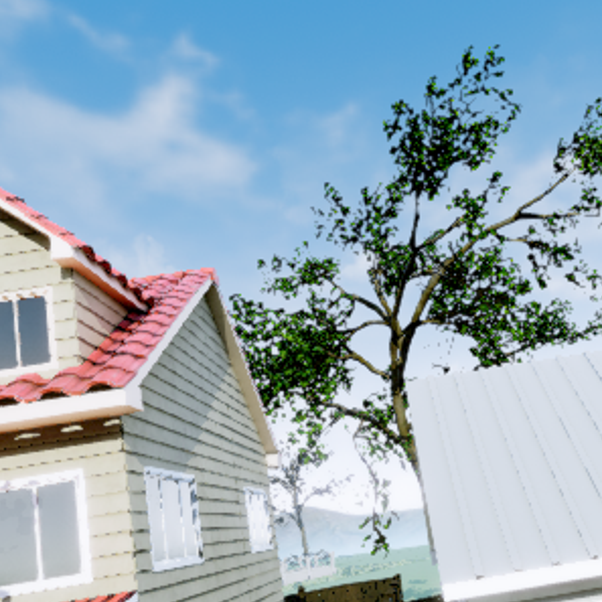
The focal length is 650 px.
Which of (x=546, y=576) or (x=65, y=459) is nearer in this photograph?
(x=546, y=576)

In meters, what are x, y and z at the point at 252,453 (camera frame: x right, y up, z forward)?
(-1.06, -3.53, 14.88)

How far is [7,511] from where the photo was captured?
28.0ft

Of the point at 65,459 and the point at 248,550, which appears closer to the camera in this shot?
the point at 65,459

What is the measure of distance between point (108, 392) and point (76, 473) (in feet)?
3.90

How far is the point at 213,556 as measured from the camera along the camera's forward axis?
423 inches

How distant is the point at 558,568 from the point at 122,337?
269 inches

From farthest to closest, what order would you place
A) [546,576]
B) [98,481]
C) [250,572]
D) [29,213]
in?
[250,572] > [29,213] > [98,481] > [546,576]

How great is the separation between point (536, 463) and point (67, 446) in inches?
246

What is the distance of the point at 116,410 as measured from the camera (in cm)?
837

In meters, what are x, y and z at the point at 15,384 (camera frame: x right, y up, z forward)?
(-3.41, -1.12, 8.73)

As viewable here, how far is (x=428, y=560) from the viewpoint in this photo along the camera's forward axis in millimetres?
65979

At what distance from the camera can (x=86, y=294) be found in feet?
31.6

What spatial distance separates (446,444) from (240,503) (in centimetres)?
528

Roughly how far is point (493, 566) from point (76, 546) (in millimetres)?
5137

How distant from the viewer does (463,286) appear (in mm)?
20896

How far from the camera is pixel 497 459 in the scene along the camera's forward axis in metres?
8.99

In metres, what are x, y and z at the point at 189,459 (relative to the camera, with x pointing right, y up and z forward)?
(-1.74, -2.61, 10.71)

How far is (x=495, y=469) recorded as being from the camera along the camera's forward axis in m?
8.80

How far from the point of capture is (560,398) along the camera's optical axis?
10024 millimetres

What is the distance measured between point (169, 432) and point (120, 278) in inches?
93.8

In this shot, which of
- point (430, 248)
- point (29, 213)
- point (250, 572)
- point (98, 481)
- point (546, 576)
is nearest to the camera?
point (546, 576)
